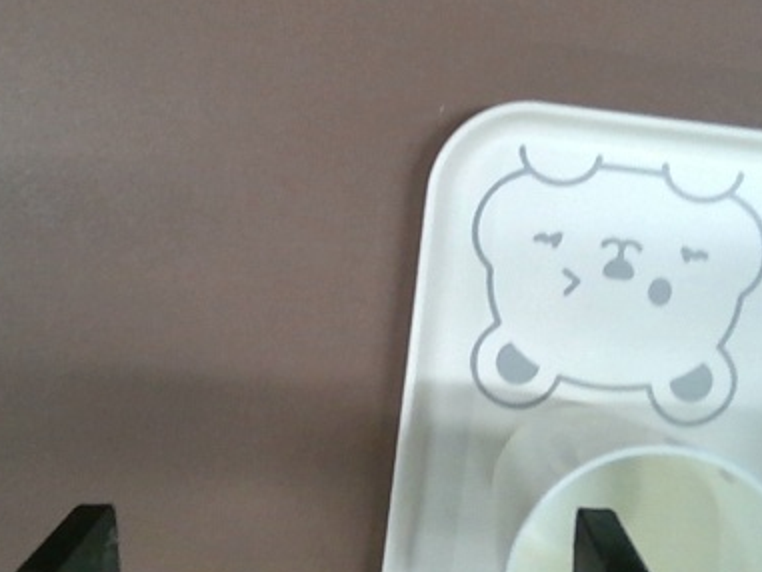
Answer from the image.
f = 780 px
[request] With the camera turning leftward, would whatever is at the centre of the current view leave the shot later or earlier than the cup at <715, 539>?
[reply] later
[request] Panning which way, right or left, would be a mistake if you want the cup at <715, 539> centred in the shot?
[reply] left
